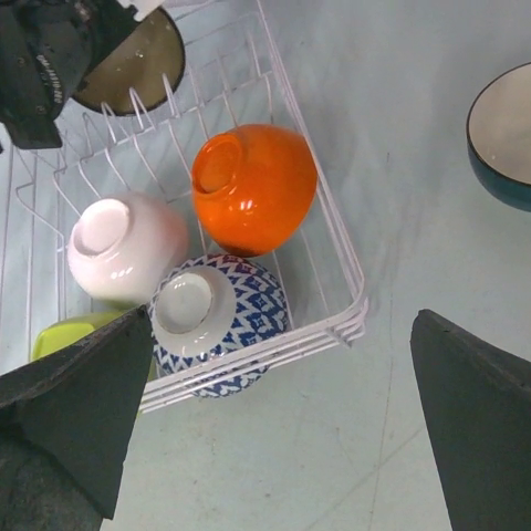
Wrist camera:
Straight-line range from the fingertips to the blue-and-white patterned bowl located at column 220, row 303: 7.6 inches.
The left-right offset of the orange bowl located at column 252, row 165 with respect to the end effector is 0.9 inches left.
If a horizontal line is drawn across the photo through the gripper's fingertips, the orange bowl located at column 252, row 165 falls above it.
